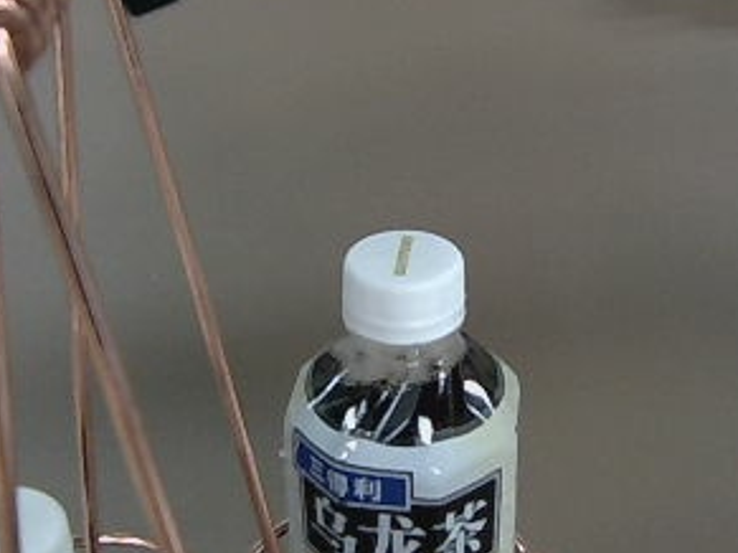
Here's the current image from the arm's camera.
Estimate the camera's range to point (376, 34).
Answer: 42.2 inches
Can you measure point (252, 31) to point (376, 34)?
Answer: 5.2 inches
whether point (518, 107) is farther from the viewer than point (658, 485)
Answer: yes
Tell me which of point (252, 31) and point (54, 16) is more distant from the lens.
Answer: point (252, 31)
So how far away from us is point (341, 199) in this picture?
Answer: 31.4 inches
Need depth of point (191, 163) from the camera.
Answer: 34.6 inches
